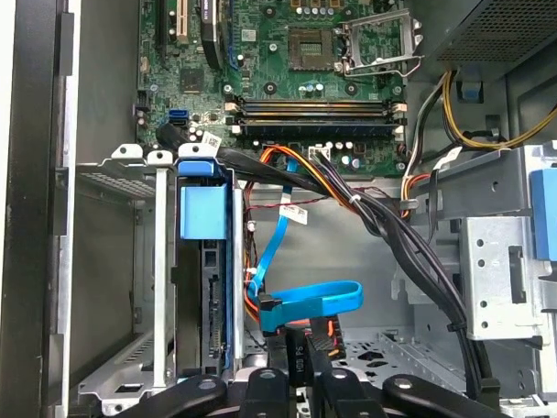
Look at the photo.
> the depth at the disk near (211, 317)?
The camera is 18.0 cm from the disk near (211, 317).
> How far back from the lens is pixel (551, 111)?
Maybe 28.2 cm.
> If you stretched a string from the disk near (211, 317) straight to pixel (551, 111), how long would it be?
Around 29.6 cm.
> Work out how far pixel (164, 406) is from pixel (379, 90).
Somewhere around 31.9 cm.
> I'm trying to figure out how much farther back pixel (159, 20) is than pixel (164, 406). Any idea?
Pixel (159, 20) sits 22.8 cm further back.
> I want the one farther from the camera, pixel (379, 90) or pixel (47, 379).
Pixel (379, 90) is deeper.
